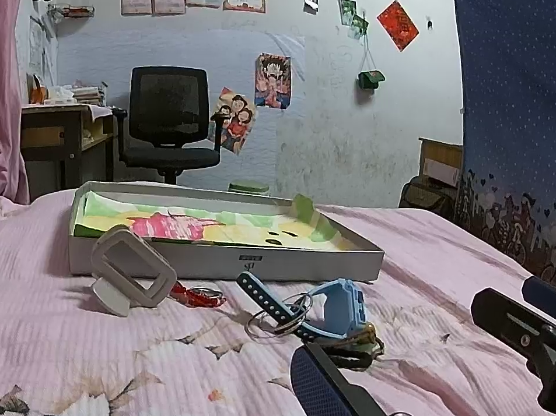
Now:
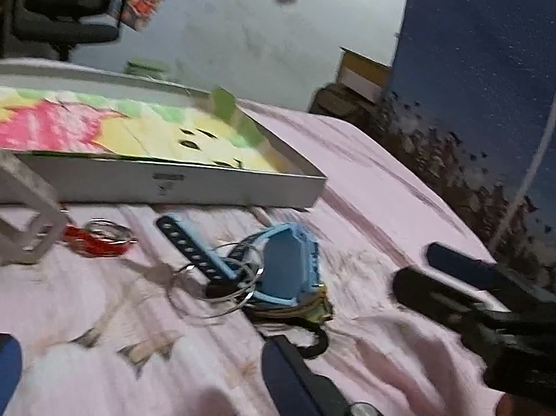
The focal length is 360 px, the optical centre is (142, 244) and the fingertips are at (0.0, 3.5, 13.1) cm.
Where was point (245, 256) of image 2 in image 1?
[302, 302]
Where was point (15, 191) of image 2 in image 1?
[145, 257]
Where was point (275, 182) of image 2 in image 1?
[338, 258]
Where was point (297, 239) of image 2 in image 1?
[345, 290]
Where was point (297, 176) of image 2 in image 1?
[356, 252]
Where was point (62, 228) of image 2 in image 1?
[173, 283]
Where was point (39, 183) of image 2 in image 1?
[158, 254]
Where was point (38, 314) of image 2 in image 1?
[156, 328]
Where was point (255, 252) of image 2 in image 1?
[311, 299]
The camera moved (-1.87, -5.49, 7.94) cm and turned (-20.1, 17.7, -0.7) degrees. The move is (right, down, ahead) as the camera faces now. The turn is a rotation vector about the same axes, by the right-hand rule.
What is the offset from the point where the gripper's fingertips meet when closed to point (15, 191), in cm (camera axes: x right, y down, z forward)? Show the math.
Match in image 1: (145, 257)
Lens distortion: small
With the camera's turn undone = (145, 257) rotated by (20.1, -17.7, 0.7) degrees = (27, 122)
Parallax in y = 122 - 191 = -69 px
Pixels from centre = 122 - 244 = -122 px
Depth = (focal length · move down - pixels from centre · move ahead) / parallax = (360 · (-5.49) - (-122) · 7.94) / (-69) = (-1976.4 - (-968.68)) / (-69) = -1007.72 / (-69) = 14.6 cm
Right of the camera ≈ -5.4 cm
Down from the camera ≈ -2.3 cm
Offset = (right, down, depth) - fingertips = (-5.4, -2.3, 14.6) - (0.0, 3.5, 13.1) = (-5.4, -5.8, 1.5) cm
Is that point where the fingertips would close? no
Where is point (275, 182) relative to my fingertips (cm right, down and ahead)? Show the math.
Match in image 1: (338, 258)
Lens distortion: too large to triangulate
Depth by eye ≈ 28.3 cm
Right of the camera ≈ 11.1 cm
Down from the camera ≈ -5.2 cm
Offset = (right, down, depth) - fingertips = (11.1, -5.2, 28.3) - (0.0, 3.5, 13.1) = (11.1, -8.7, 15.2) cm
Is that point where the fingertips would close? no
